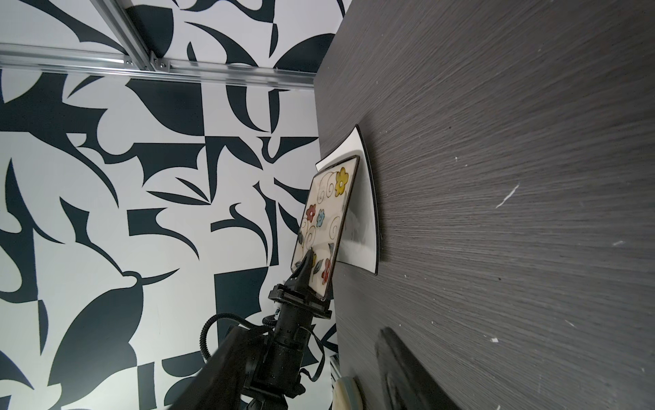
[request] The spot at pixel (194, 335) nearer to the lens than the spot at pixel (506, 163)? Return a boolean.
[reply] false
[request] What's the distance between the spot at pixel (461, 63) and the spot at pixel (506, 163)?
[reply] 97 millimeters
[request] What's the 3D distance the spot at pixel (422, 86) to the spot at pixel (575, 183)?
[reply] 164 millimeters
